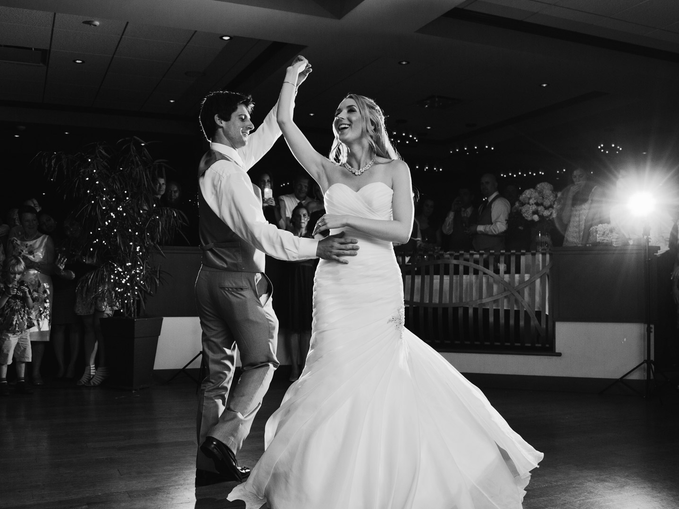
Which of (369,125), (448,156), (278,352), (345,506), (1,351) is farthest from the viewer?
(448,156)

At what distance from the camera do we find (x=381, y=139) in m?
3.14

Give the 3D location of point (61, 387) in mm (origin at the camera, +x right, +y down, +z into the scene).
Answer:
(-2501, 1192, 6501)

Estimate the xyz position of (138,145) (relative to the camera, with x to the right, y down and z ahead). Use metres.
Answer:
(-2.92, -1.59, 10.65)

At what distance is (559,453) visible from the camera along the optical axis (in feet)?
13.3

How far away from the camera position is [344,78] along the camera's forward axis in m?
8.99

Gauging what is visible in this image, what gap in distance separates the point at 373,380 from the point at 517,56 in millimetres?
6058

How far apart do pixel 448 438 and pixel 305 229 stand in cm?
467

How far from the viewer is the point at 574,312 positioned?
6.71 metres

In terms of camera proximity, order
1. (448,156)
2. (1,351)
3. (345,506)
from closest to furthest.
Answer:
(345,506), (1,351), (448,156)

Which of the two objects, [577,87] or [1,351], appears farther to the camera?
[577,87]

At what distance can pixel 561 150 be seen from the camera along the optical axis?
1176 cm

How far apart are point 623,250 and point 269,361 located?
4.48 meters

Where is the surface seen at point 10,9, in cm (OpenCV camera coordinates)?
(-312, -232, 698)

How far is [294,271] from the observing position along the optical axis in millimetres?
7313

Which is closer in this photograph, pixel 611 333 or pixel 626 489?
pixel 626 489

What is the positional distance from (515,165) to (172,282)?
24.4ft

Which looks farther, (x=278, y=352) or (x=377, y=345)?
(x=278, y=352)

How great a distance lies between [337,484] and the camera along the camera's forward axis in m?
2.61

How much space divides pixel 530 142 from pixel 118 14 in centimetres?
752

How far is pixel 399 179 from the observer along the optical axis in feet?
9.94

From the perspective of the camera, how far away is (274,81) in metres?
8.91

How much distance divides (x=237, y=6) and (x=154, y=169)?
162 centimetres
